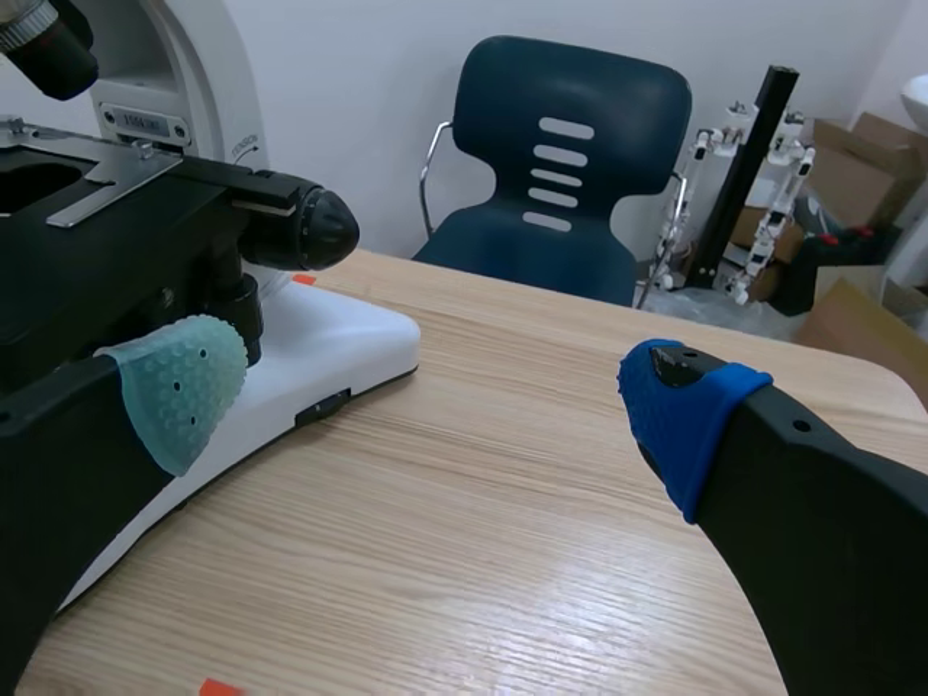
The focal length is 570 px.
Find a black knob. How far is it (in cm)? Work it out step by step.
Position in the image: (311, 239)
Endpoints: (250, 261), (349, 213)
Apparent span = √((349 − 250)² + (261 − 213)²) = 110 px
Actual span ≈ 6.3 cm
Distance = focal length × actual span ÷ apparent span = 570 × 6.3 ÷ 110 = 32.6 cm
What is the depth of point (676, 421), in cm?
9.8
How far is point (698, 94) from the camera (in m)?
1.450
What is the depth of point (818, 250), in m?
1.718
